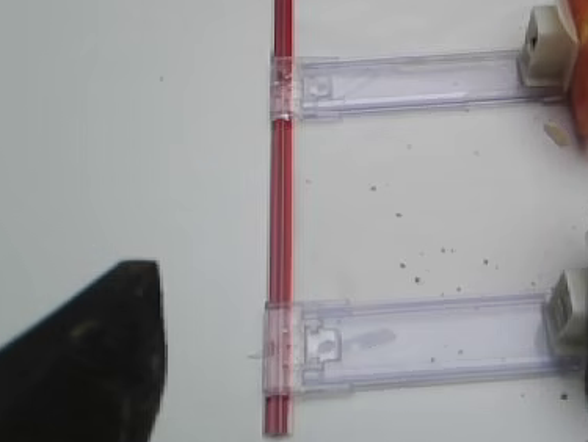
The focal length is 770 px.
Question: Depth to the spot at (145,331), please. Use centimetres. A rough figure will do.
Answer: around 12 centimetres

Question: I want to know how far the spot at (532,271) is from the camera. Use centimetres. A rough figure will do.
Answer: around 34 centimetres

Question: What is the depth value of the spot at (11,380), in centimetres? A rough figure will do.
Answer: around 9 centimetres

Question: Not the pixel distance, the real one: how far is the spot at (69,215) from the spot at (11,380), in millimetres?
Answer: around 308 millimetres

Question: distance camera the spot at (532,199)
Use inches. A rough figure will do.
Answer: around 14 inches

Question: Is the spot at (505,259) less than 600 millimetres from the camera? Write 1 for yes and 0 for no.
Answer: 1

